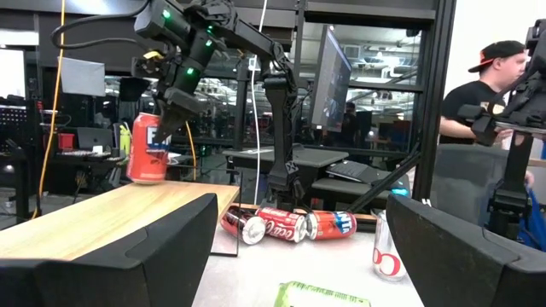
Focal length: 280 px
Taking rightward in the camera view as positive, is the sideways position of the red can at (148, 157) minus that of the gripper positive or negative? Negative.
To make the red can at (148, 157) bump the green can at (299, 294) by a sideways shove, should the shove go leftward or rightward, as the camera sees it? Rightward.
